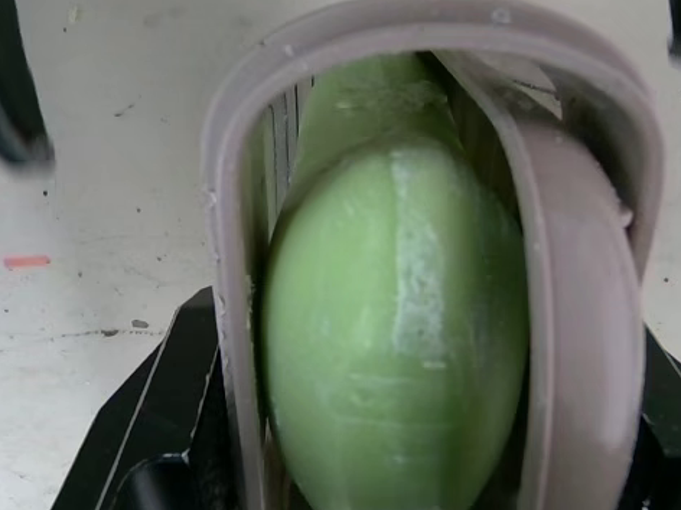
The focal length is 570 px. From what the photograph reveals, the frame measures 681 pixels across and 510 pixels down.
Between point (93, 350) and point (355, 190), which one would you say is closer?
point (355, 190)

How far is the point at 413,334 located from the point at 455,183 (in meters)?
0.016

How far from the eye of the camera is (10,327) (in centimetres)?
13.7

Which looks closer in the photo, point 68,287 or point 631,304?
point 631,304

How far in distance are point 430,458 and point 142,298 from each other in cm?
9.9

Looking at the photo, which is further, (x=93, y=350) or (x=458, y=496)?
(x=93, y=350)

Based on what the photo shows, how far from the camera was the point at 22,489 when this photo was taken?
0.152 m

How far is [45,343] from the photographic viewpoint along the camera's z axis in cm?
13.8

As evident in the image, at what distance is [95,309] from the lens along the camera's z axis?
136 mm

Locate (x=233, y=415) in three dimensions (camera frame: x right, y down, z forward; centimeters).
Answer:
(-1.2, 1.8, 6.3)

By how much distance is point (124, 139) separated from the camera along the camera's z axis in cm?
12.3

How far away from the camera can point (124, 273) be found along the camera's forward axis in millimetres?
133

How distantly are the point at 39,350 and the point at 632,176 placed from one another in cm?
13.6

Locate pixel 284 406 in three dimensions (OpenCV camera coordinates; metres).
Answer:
(-0.006, 0.015, 0.057)

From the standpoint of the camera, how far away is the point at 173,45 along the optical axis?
0.117 m

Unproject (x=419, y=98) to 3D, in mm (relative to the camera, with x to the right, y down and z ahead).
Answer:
(10, -20, 72)

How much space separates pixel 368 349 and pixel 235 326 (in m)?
0.015

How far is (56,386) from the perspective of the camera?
143mm

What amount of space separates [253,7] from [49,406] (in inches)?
4.38

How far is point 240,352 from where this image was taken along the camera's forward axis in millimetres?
60
